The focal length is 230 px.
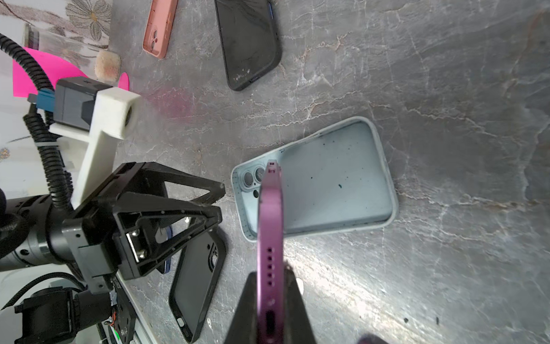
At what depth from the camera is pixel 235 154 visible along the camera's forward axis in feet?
0.86

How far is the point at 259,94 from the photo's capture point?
0.778ft

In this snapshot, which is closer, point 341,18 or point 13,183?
point 341,18

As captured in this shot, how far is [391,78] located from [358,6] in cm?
6.2

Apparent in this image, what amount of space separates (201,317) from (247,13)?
338mm

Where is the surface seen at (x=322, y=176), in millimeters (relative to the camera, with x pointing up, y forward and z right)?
(-3, 193, 40)

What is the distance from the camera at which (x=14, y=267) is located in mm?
191

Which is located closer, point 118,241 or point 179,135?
point 118,241

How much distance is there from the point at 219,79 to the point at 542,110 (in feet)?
0.90

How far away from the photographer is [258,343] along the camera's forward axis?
70mm

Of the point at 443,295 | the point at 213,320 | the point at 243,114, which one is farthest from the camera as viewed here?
the point at 213,320

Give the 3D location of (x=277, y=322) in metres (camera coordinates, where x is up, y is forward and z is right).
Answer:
(-0.041, 0.071, 0.001)

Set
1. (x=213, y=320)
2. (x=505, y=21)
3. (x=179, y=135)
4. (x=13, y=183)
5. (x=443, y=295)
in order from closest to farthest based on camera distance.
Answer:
(x=505, y=21) → (x=443, y=295) → (x=213, y=320) → (x=179, y=135) → (x=13, y=183)

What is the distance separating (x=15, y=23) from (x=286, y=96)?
70.1 centimetres

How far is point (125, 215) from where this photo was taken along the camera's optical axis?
0.17m

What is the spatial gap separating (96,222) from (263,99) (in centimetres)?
17.4

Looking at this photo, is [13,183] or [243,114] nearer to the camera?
[243,114]

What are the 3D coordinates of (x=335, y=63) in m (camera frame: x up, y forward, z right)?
(0.084, 0.184, 0.049)

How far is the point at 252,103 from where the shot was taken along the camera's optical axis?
24.5 centimetres

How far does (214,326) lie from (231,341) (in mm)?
272

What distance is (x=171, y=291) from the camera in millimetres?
345

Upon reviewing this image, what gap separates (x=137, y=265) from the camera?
0.19m

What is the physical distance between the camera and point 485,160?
0.13m
